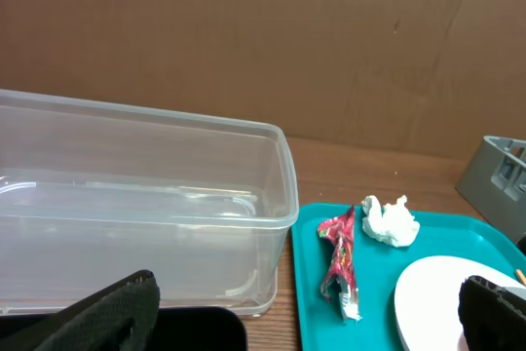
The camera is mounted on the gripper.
L/R offset to the wrapper at (341, 255) from the tips?
(A) 2.9 centimetres right
(B) 2.9 centimetres left
Answer:
(A)
how far to the tub at (145, 196) from the fingertips
(A) 3.7 centimetres
(B) 34.0 centimetres
(C) 7.7 centimetres
(D) 16.2 centimetres
Answer:
(B)
Along the direction of approach, how far does the wrapper at (341, 255) lie ahead of the tips?
(A) 16.3 centimetres
(B) 10.2 centimetres
Answer:
(A)
